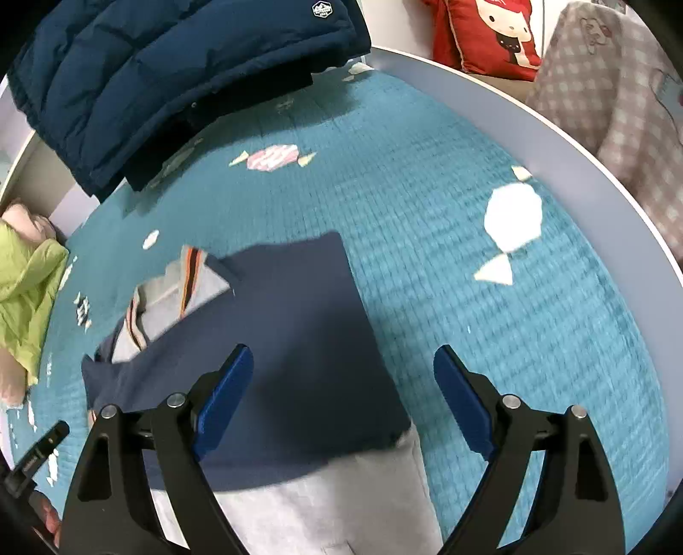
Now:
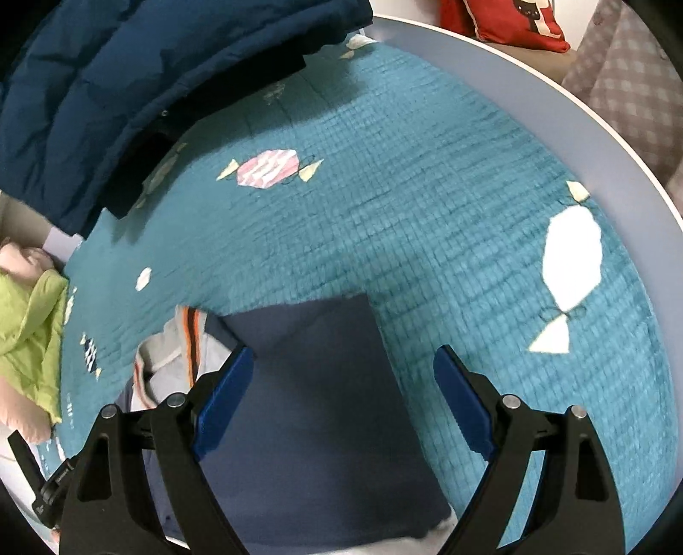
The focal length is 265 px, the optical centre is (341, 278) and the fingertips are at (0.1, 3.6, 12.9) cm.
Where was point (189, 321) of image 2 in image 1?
[192, 258]
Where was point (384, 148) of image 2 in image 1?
[366, 145]
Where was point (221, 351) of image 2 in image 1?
[216, 279]
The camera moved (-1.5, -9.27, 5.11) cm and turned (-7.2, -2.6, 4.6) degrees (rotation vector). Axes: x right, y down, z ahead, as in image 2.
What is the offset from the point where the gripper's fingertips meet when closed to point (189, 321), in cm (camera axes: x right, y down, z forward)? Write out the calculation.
Same point in image 1: (192, 258)
Lens distortion: too large to triangulate
Depth: about 24.3 cm
Right of the camera: about -15.9 cm
Down from the camera: about 4.5 cm
From the fingertips = (right, down, depth) - fingertips = (-15.9, 4.5, 24.3) - (0.1, 3.6, 12.9) = (-16.0, 0.9, 11.4) cm
Would closing now pinch that exact spot? no
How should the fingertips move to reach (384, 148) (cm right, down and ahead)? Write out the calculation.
Same point in image 1: (366, 145)
Lens distortion: too large to triangulate
Depth: about 26.8 cm
Right of the camera: about 4.9 cm
Down from the camera: about -14.5 cm
From the fingertips = (right, down, depth) - fingertips = (4.9, -14.5, 26.8) - (0.1, 3.6, 12.9) = (4.8, -18.1, 13.9) cm
Would closing now pinch that exact spot? no
